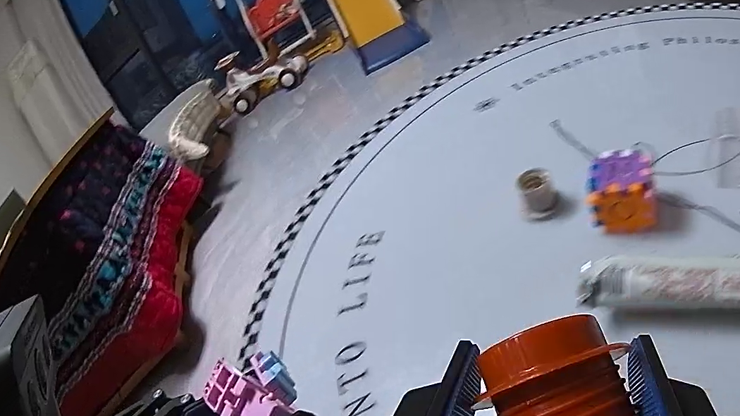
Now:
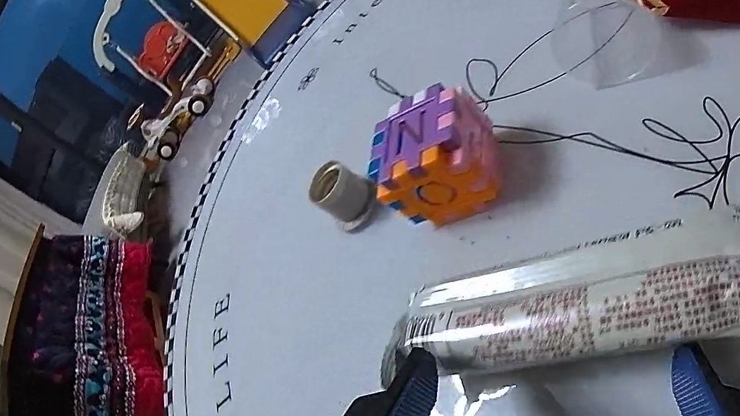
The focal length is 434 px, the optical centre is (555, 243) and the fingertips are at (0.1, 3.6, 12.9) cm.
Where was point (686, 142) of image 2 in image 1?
out of view
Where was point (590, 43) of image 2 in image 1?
[718, 158]
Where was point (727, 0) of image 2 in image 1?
out of view
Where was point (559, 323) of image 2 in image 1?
[699, 283]
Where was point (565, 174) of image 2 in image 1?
[693, 226]
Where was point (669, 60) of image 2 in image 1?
out of view
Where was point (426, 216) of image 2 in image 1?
[605, 223]
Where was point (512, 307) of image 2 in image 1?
[674, 271]
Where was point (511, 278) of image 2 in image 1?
[673, 261]
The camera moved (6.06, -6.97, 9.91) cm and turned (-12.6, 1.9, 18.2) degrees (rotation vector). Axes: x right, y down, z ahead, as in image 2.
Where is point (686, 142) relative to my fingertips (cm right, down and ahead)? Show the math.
In image 1: out of view, so can't triangulate
Depth ≈ 15.2 cm
Right of the camera ≈ 4.8 cm
Down from the camera ≈ -3.8 cm
Offset = (right, down, depth) - fingertips = (4.8, -3.8, 15.2) - (0.1, 3.6, 12.9) = (4.7, -7.4, 2.3) cm
Between the fingers? no
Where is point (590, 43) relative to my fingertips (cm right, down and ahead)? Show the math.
In image 1: (718, 158)
Lens distortion: too large to triangulate
Depth ≈ 19.0 cm
Right of the camera ≈ 1.6 cm
Down from the camera ≈ -9.5 cm
Offset = (right, down, depth) - fingertips = (1.6, -9.5, 19.0) - (0.1, 3.6, 12.9) = (1.5, -13.1, 6.1) cm
Between the fingers? no
